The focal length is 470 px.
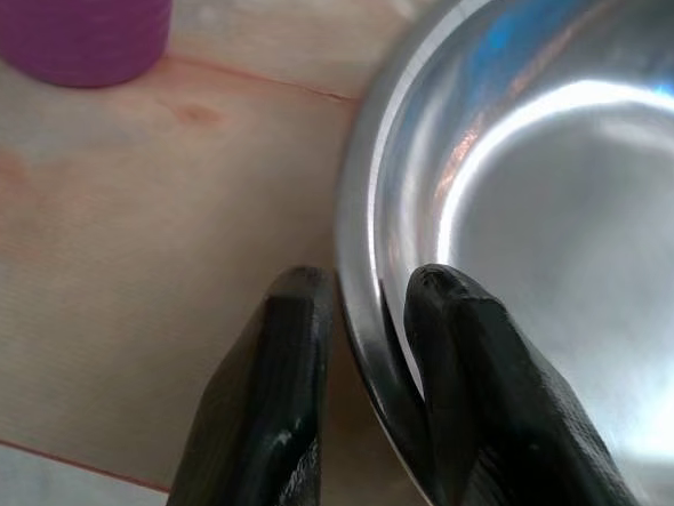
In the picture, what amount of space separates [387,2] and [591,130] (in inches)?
4.72

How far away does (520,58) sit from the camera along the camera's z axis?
0.131 metres

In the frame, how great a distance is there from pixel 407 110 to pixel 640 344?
0.292 ft

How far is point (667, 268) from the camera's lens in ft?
0.445

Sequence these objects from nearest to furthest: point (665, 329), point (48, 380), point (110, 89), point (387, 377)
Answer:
point (387, 377), point (48, 380), point (665, 329), point (110, 89)

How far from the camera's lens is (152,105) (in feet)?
0.503

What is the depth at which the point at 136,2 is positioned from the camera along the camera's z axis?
12.9 cm

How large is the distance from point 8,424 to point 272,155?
0.330ft

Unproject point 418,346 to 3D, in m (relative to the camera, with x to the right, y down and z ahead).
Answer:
(0.015, 0.017, 0.085)

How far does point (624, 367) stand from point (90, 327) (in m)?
0.137

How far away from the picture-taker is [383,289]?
0.094 m

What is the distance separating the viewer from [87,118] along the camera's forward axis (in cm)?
14.4

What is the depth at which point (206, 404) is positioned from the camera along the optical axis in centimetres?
6.5

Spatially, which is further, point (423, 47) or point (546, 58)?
point (546, 58)

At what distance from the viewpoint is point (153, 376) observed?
0.111 m

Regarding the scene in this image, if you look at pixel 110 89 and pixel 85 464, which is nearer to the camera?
pixel 85 464

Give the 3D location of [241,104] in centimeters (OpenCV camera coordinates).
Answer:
(-3.4, -5.2, 16.3)

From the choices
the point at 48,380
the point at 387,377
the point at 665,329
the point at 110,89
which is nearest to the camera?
the point at 387,377

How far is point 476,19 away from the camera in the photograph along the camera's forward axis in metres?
0.113

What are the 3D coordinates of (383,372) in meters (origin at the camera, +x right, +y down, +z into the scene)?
(0.009, 0.022, 0.086)

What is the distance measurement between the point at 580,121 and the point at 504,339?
11.0 centimetres

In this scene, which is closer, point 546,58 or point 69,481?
point 69,481

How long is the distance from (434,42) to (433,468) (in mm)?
90
